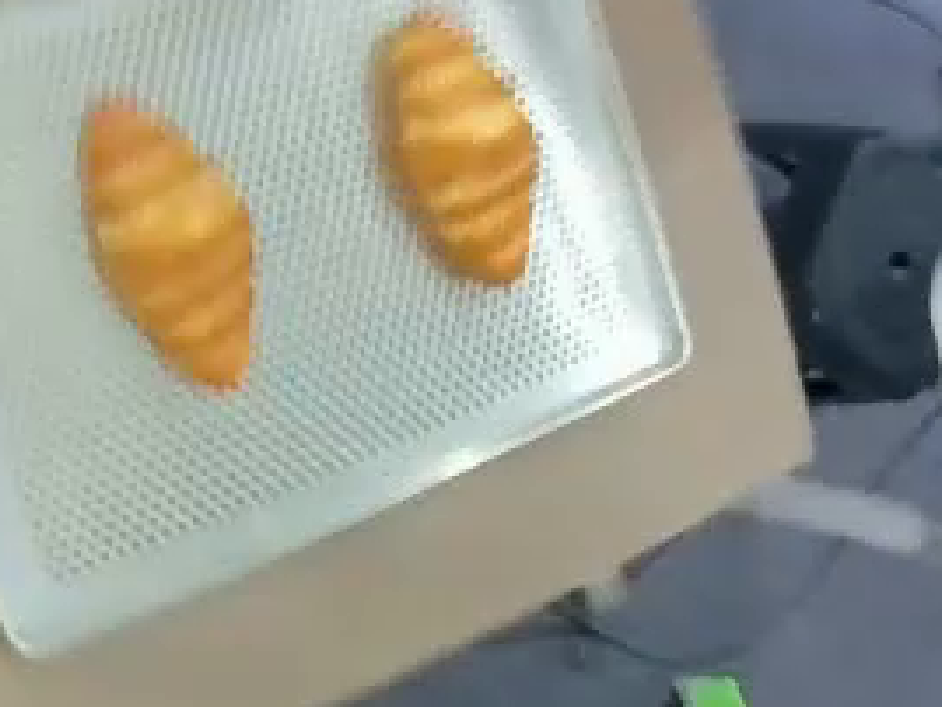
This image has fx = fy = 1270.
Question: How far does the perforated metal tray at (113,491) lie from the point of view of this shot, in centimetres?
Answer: 60.7 centimetres

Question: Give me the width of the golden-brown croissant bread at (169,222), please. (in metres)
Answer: 0.072 metres

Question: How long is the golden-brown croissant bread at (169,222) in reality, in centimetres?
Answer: 12.6 centimetres

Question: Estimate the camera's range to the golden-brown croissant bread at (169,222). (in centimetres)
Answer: 56.3 centimetres

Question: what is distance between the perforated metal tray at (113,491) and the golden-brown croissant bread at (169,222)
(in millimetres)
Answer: 137 millimetres

